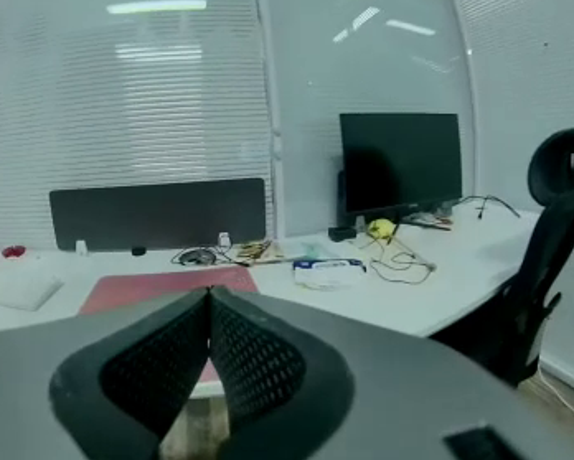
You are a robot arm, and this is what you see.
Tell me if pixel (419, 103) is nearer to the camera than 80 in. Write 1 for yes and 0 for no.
1

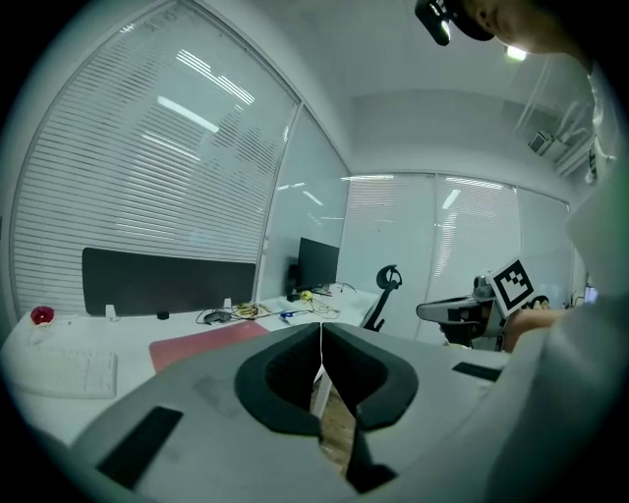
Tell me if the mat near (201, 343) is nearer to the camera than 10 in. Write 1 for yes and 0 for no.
0

